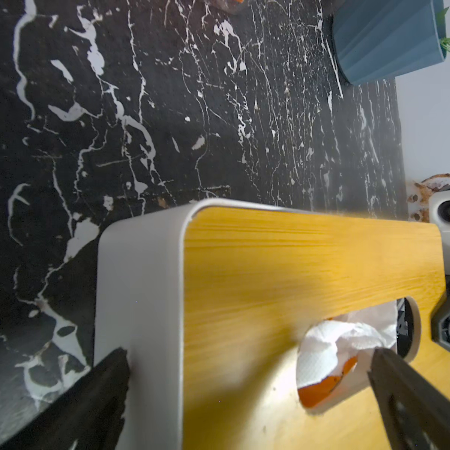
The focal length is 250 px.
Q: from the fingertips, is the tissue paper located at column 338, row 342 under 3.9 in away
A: Yes
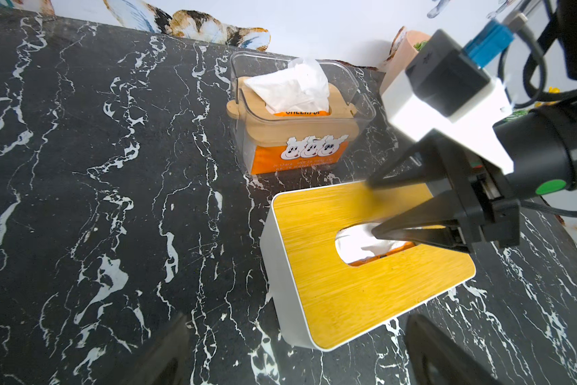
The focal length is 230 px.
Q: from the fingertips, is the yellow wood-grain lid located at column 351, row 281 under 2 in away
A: No
